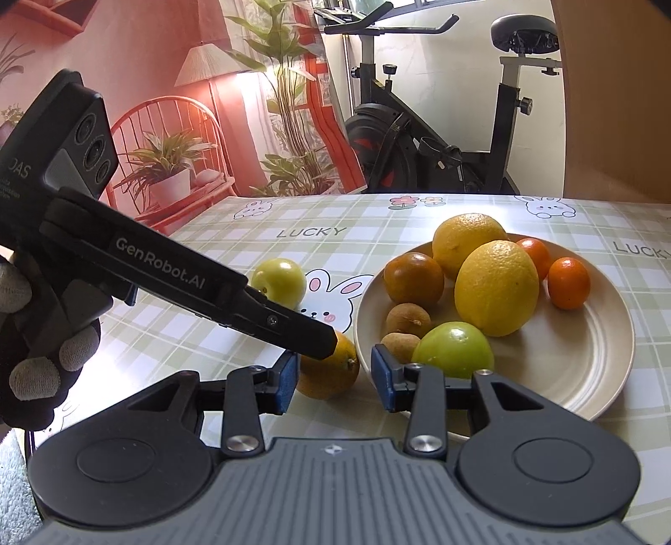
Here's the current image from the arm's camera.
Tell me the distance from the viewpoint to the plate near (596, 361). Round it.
14 cm.
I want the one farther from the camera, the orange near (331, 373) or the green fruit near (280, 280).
Looks like the green fruit.
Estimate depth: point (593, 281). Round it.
Close to 17 cm.
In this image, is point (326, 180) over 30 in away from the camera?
Yes.
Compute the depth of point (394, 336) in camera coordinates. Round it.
18 cm.
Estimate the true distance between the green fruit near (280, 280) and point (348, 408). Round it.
Approximately 11 cm.
